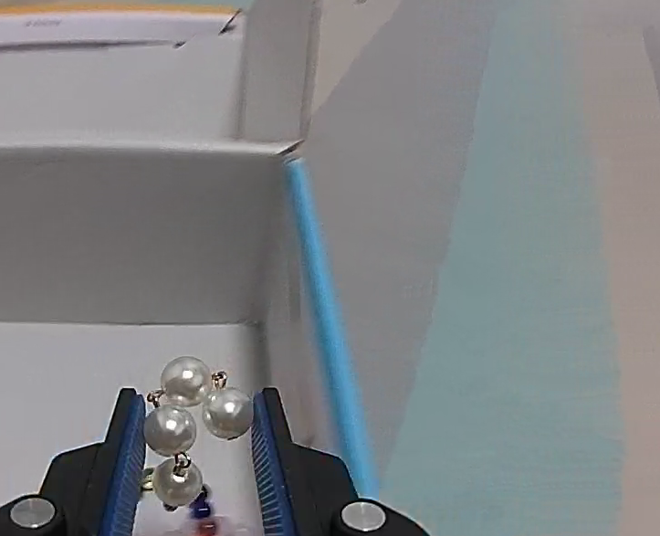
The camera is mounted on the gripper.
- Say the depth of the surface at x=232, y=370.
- 296 mm
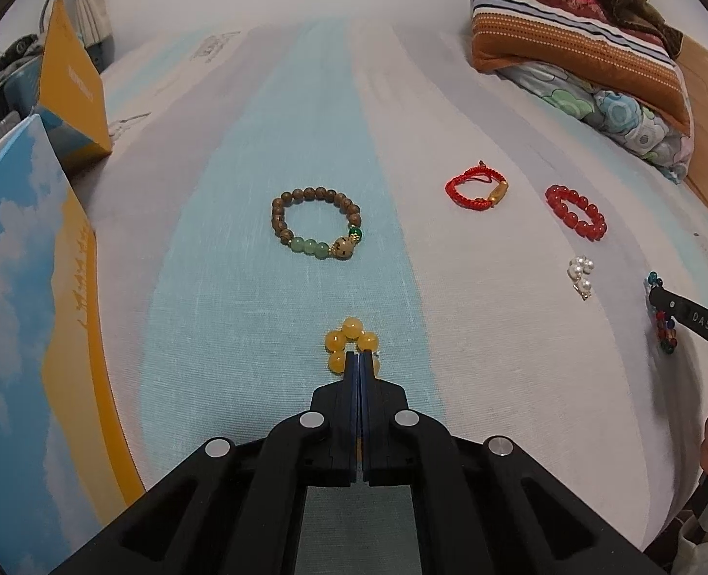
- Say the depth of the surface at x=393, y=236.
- 181 mm
